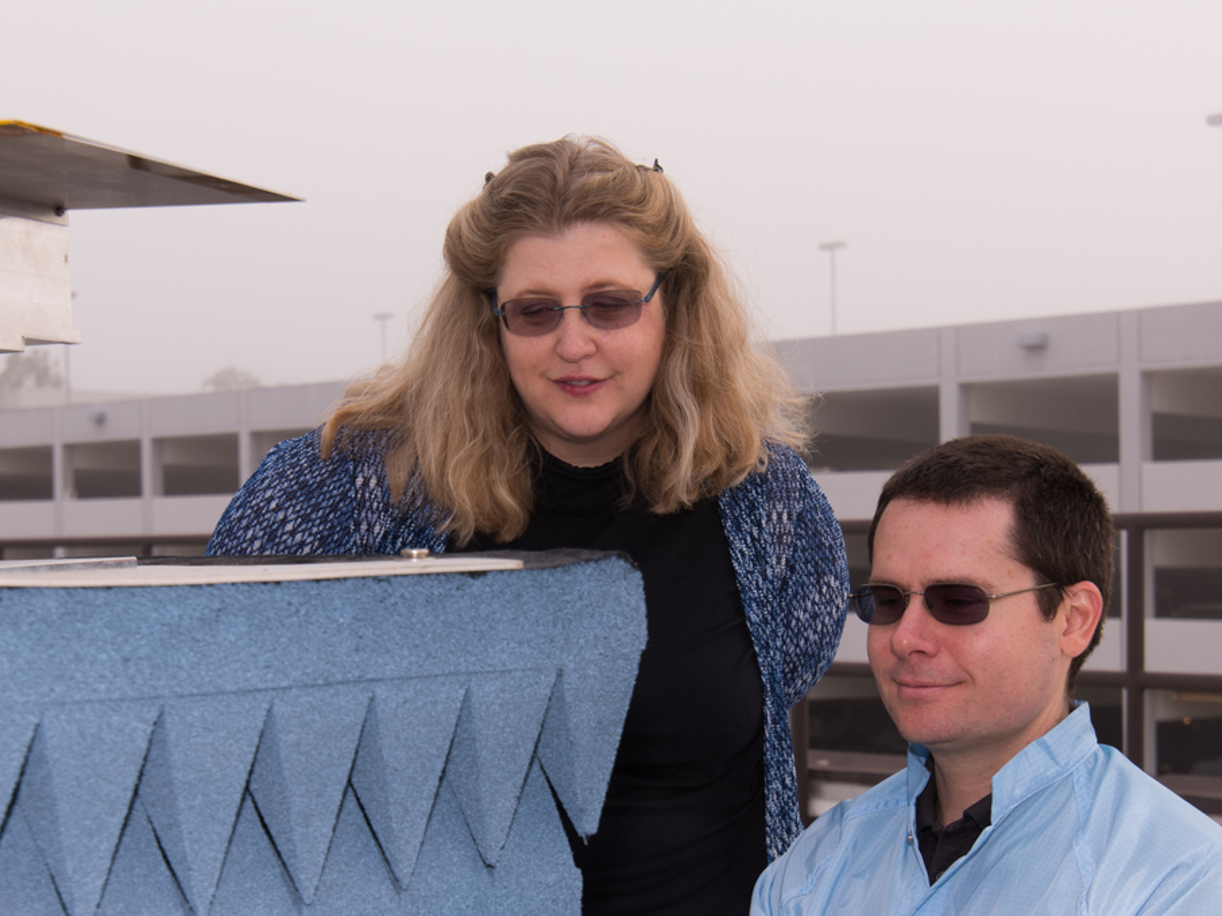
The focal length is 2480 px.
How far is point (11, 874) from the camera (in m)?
1.132
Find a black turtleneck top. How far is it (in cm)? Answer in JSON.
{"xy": [666, 750], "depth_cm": 194.1}
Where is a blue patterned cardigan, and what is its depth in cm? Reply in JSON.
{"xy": [753, 529], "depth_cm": 198.3}
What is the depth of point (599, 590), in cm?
126.9
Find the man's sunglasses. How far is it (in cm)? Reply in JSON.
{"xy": [936, 599], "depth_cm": 164.9}
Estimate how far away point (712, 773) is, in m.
1.977
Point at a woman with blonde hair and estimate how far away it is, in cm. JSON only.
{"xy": [637, 470], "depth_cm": 196.4}
